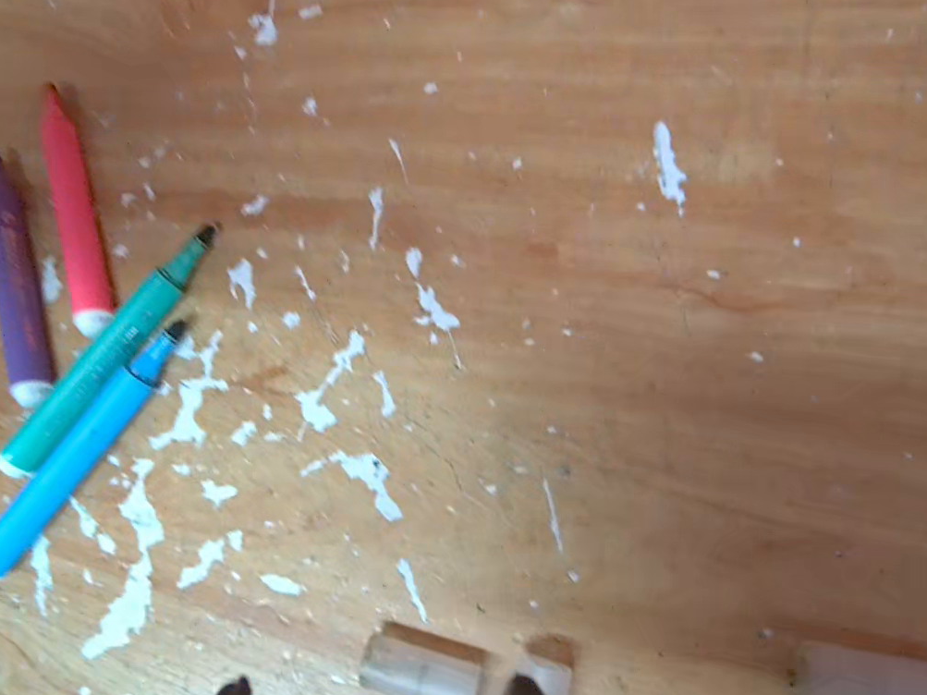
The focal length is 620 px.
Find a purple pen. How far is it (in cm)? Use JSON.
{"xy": [0, 201], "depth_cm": 28.3}
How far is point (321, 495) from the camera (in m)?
0.221
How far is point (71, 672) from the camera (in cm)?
23.5
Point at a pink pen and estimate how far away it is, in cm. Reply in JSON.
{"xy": [79, 232], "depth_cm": 26.6}
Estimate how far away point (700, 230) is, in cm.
20.2
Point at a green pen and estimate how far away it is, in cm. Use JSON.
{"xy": [135, 324], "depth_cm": 24.6}
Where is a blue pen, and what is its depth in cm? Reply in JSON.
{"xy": [135, 383], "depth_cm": 24.0}
